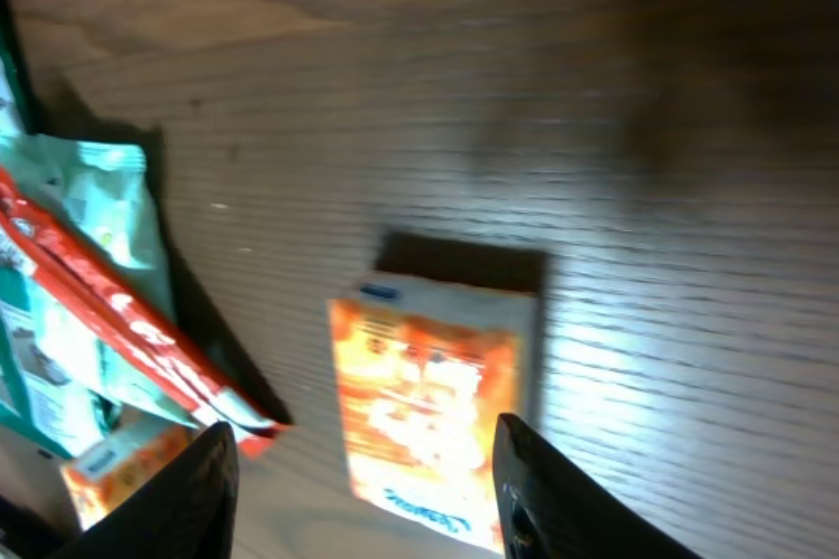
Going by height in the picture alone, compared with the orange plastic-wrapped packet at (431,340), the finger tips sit lower.
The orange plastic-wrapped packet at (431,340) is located 4.0 cm from the end effector's fingertips.
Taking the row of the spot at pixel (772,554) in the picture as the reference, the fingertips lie above it.
